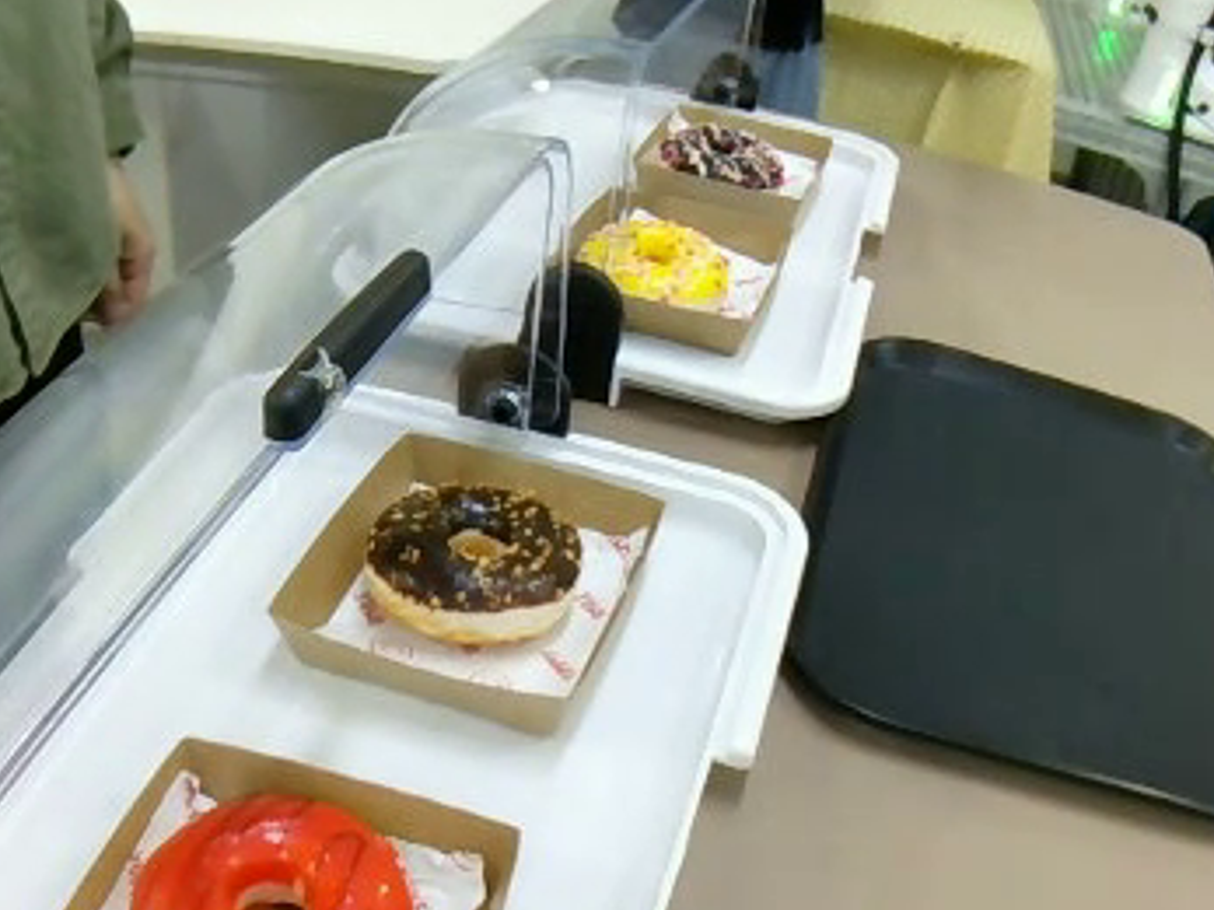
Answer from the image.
Operator: Find the true width of the chocolate donut located at [470, 565]. Use centimetres. Format: JSON
Robot: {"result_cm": 9.4}
Operator: Let me know the depth of the chocolate donut located at [470, 565]. Use centimetres. Format: JSON
Robot: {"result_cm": 56.4}
Operator: which of the red donut located at [278, 901] and the black tray does the camera see from farther away
Format: JSON
Robot: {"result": "black tray"}
